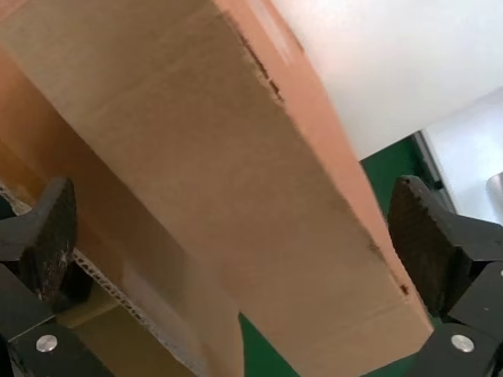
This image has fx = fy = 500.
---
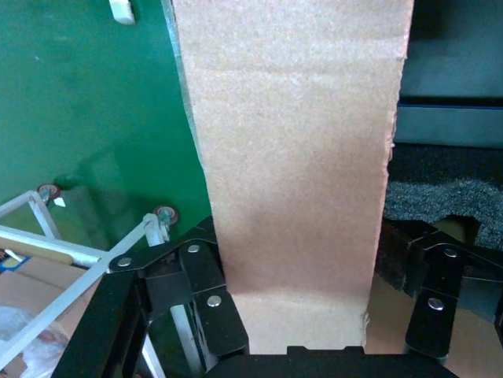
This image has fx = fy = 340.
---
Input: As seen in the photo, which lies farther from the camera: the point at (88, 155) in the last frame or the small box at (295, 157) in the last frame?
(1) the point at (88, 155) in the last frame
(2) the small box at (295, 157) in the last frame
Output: (1) the point at (88, 155) in the last frame
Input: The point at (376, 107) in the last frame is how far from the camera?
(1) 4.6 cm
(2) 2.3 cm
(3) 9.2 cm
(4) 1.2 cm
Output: (3) 9.2 cm
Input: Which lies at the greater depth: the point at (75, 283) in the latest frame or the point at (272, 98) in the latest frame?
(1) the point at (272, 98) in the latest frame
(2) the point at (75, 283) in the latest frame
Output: (2) the point at (75, 283) in the latest frame
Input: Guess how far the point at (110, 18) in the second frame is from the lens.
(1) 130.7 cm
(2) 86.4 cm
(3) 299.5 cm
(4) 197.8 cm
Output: (1) 130.7 cm
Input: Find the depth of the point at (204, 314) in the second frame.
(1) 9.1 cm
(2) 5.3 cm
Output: (1) 9.1 cm
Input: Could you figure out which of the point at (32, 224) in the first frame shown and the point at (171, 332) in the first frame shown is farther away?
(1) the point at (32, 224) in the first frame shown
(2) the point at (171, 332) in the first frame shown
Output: (2) the point at (171, 332) in the first frame shown
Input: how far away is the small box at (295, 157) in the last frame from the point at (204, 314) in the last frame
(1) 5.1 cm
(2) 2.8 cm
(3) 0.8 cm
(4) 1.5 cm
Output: (1) 5.1 cm
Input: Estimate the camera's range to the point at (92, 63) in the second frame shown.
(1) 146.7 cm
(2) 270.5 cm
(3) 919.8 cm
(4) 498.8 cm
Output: (1) 146.7 cm
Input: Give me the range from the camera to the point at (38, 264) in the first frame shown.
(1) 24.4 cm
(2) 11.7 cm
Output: (2) 11.7 cm
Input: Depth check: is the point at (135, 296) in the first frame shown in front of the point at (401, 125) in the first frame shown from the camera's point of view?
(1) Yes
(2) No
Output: (1) Yes
